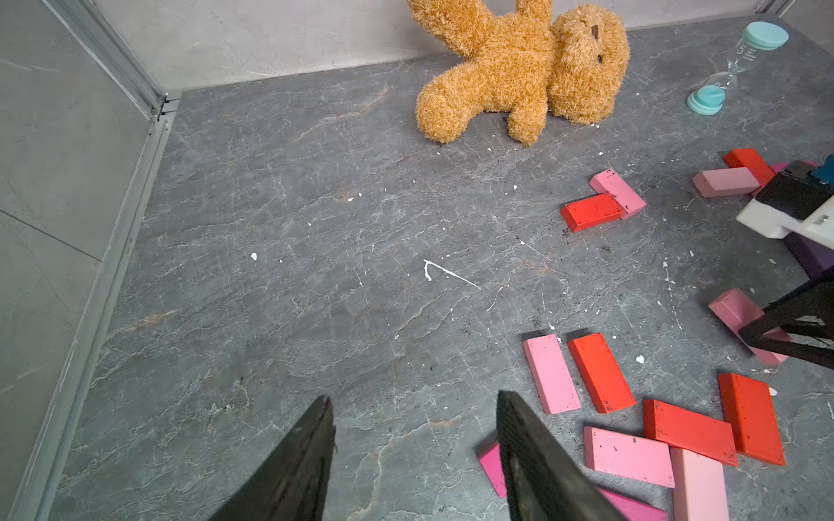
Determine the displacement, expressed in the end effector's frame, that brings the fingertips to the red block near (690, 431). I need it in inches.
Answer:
Right: 8.7 inches; down: 5.5 inches; forward: 3.3 inches
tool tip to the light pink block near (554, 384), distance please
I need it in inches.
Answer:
Approx. 8.1 inches
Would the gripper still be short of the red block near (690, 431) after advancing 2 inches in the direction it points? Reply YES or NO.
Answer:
YES
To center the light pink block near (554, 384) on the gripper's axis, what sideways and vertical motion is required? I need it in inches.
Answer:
Right: 4.7 inches; down: 4.9 inches
